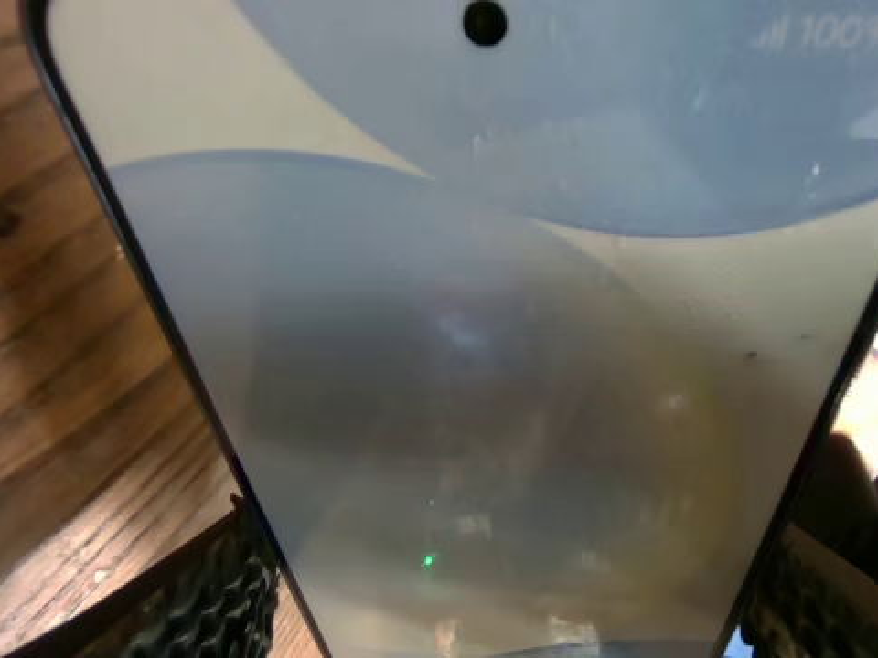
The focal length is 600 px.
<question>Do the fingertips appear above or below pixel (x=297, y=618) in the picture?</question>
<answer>above</answer>
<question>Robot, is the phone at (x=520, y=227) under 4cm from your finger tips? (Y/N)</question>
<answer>N</answer>
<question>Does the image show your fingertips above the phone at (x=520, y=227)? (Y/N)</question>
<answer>N</answer>
